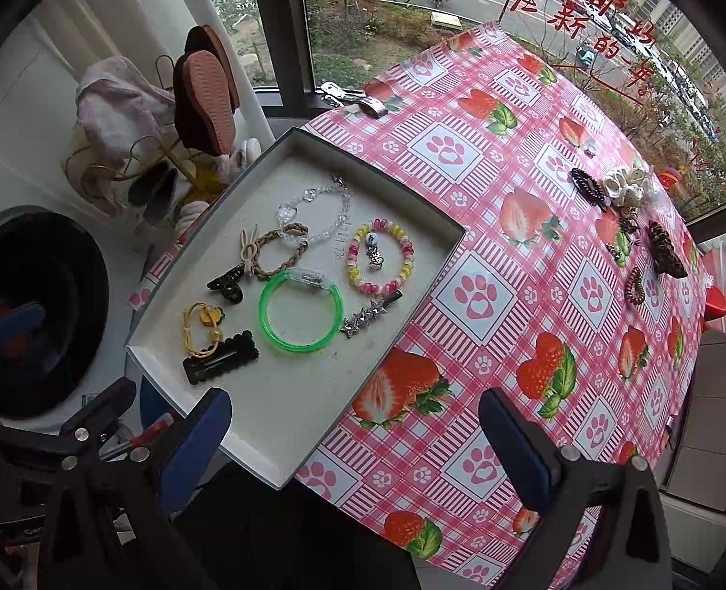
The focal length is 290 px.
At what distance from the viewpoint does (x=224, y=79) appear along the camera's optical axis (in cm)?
37.7

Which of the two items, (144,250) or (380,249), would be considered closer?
(380,249)

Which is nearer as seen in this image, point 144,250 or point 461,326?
point 461,326

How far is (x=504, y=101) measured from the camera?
0.344 meters

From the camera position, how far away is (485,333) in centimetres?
28.0

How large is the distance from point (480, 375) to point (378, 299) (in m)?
0.129

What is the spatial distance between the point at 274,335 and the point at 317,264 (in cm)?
7.8

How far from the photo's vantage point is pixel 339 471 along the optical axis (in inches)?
9.89

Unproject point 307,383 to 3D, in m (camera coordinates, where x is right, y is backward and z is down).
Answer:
(-0.052, -0.260, 0.082)

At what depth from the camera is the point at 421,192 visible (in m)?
0.304

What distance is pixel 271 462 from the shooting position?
244 mm

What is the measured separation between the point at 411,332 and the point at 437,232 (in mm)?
102

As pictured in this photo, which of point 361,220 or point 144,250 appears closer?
point 361,220

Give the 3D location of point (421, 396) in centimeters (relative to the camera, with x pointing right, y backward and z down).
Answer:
(5.7, -26.7, 9.6)

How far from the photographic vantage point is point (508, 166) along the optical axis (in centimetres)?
31.8

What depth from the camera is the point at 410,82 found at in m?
0.341

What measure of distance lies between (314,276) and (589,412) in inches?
14.54

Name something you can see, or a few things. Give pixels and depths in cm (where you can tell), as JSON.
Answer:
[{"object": "beaded bracelet", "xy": [379, 258]}, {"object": "star clip", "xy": [372, 312], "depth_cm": 26.8}, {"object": "shallow white tray", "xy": [285, 411], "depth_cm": 25.4}, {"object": "green bangle", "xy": [299, 310]}, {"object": "pink strawberry cloth", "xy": [528, 292], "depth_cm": 28.9}]
